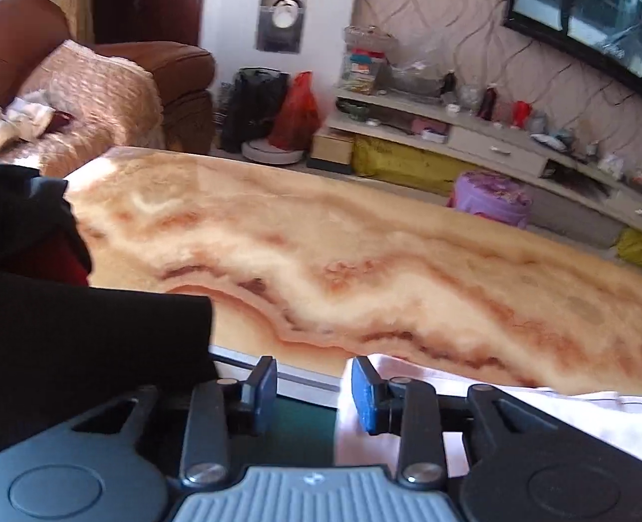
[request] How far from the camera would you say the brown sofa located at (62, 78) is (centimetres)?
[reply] 77.6 cm
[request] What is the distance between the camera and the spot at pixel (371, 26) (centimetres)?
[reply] 151.0 cm
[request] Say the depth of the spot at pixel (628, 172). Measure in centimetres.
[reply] 136.8 cm
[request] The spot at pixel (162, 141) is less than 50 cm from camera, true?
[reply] nope
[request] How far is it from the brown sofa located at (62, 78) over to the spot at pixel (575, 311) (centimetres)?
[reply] 124.2 cm
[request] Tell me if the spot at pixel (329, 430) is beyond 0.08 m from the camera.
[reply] yep
